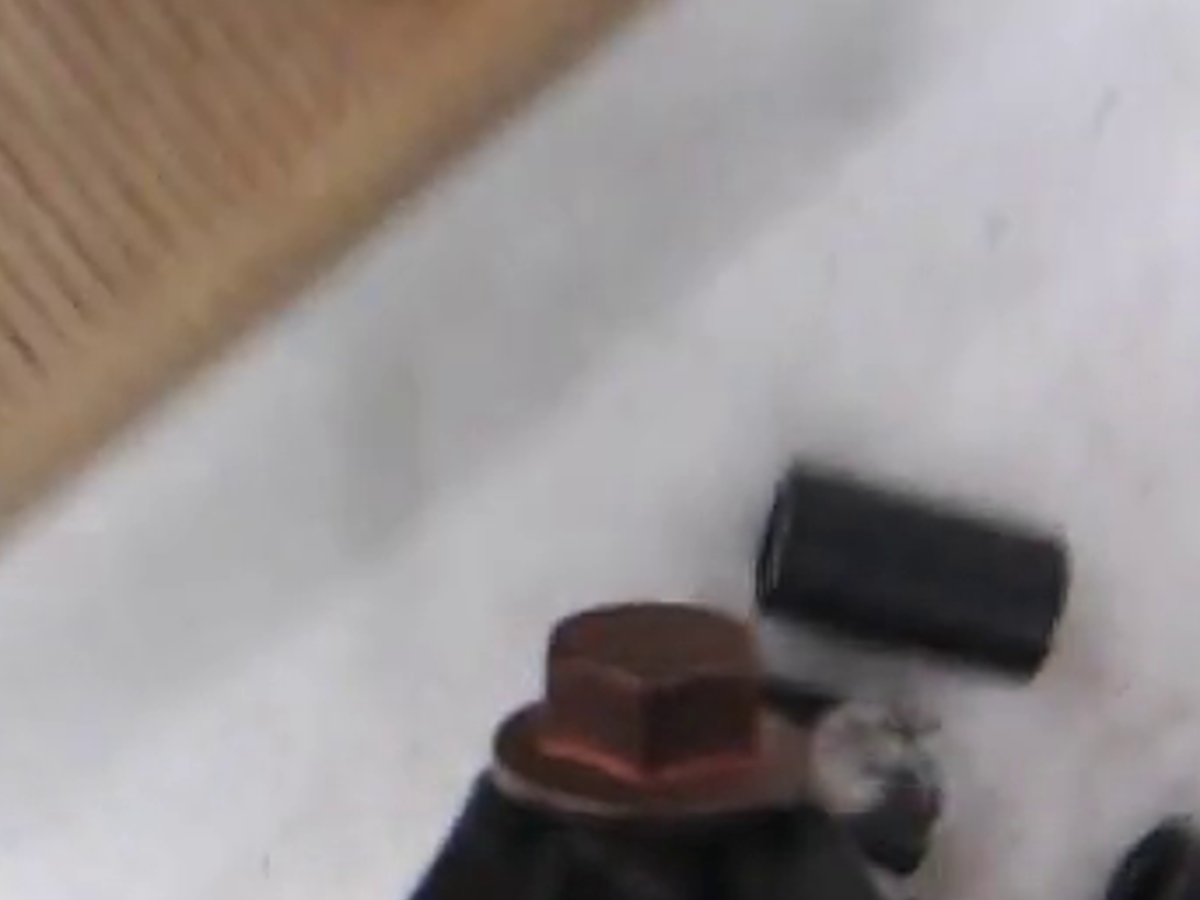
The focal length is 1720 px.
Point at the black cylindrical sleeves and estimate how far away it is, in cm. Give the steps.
Pixel: (911, 569)
Endpoints: (765, 533), (1057, 618)
Span in pixels = sqrt((1057 - 765)^2 + (618 - 533)^2) = 304 px
True span ≈ 3.9 cm
Depth = focal length * true span / span in pixels = 1720 * 3.9 / 304 = 22.1 cm
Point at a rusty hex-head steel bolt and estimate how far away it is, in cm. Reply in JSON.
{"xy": [648, 698], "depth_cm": 10.2}
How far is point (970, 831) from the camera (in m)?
0.233
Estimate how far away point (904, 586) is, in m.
0.221
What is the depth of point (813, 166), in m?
0.233
